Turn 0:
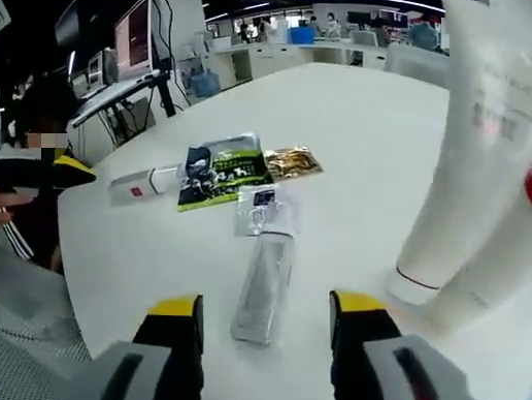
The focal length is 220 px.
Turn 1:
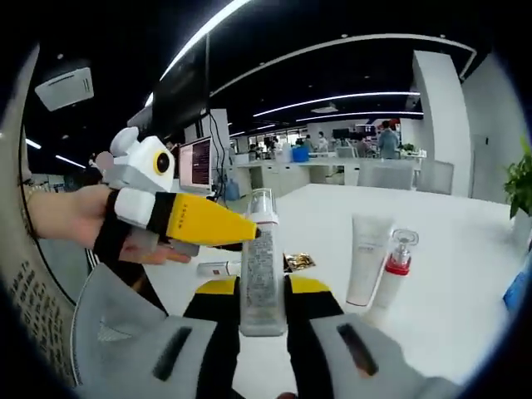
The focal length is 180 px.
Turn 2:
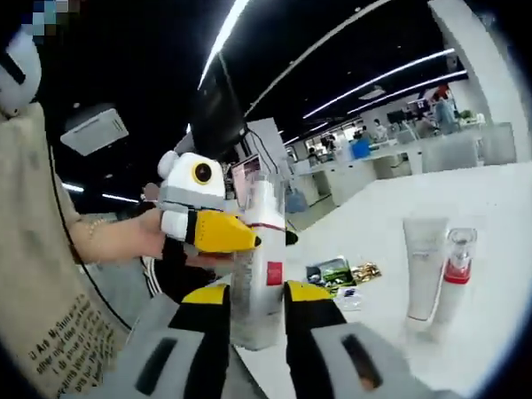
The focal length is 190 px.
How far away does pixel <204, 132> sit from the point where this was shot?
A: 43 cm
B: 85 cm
B: 85 cm
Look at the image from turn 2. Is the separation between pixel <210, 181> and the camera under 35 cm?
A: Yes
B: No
A: Yes
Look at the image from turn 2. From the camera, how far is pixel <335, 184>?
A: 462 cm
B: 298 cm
B: 298 cm
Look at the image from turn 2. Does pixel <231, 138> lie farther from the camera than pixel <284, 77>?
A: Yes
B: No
B: No
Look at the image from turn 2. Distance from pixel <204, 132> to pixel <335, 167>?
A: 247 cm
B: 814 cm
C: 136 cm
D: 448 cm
A: 247 cm
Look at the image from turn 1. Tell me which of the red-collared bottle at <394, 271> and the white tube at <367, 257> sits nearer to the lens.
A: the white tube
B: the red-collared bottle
B: the red-collared bottle
